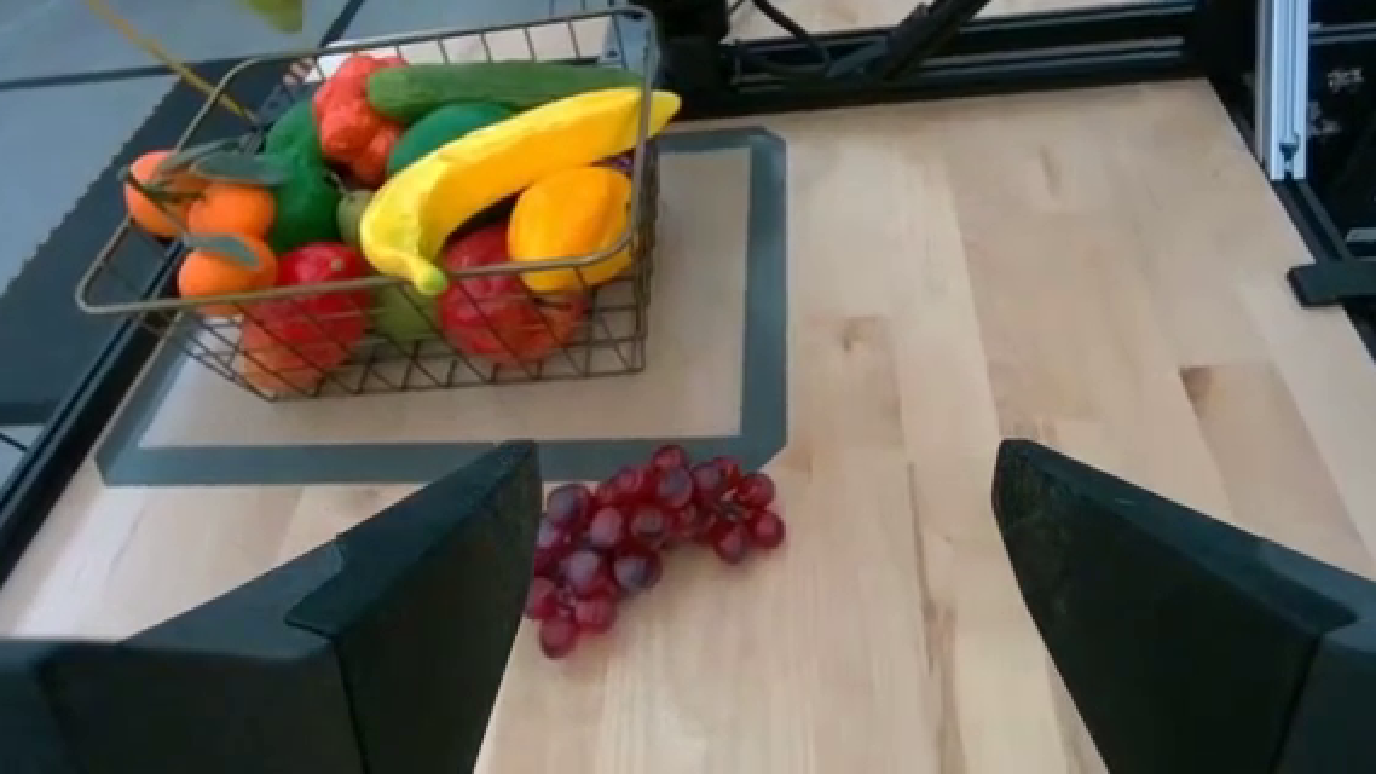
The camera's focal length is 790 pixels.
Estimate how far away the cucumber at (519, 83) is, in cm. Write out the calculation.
Actual size ≈ 14.9 cm
Edge pixels: (368, 97), (635, 73)
Size in the image = √((635 − 368)² + (97 − 73)²) = 268 px
Depth = focal length × actual size ÷ size in the image = 790 × 14.9 ÷ 268 = 43.9 cm
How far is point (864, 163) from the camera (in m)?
0.534
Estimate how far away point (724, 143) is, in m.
0.569
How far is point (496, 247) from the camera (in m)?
0.412
